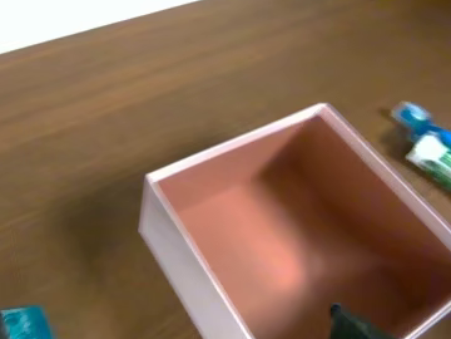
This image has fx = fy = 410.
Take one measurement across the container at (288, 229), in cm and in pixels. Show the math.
Actual size ≈ 21.2 cm
Edge pixels: (193, 322), (393, 173)
Size in pixels = √((393 - 193)² + (322 - 173)²) = 249 px
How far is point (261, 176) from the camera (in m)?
0.44
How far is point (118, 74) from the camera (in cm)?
50.8
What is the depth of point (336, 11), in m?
0.64
